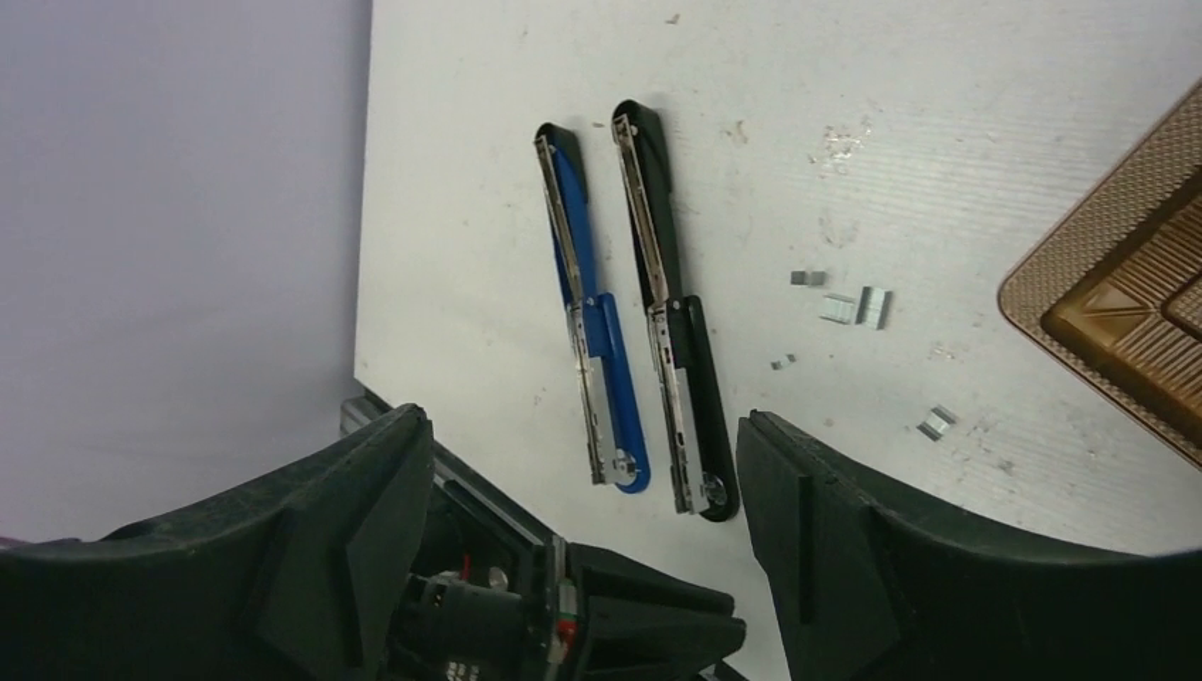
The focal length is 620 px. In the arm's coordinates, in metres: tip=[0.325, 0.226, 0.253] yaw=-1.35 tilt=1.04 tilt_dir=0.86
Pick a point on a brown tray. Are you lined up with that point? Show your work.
Brown tray: pixel (1099, 294)
Going straight down, the gripper lands at: (921, 338)
Gap right in the picture: about 0.073 m
Gap up in the picture: about 0.026 m
Picture right, in the arm's axes = (cos(yaw), sin(yaw)) = (cos(-1.35), sin(-1.35)) = (0.219, -0.976)
Picture up, in the arm's axes = (-sin(yaw), cos(yaw)) = (0.976, 0.219)
Move = gap right * picture right + gap up * picture up = 0.073 * (0.219, -0.976) + 0.026 * (0.976, 0.219) = (0.041, -0.066) m
Target = tip + move = (0.325, 0.226) + (0.041, -0.066) = (0.366, 0.160) m
Distance to move = sqrt(0.041^2 + (-0.066)^2) = 0.078 m
Lined up (within 0.02 m)? 0.078 >= 0.02, so no
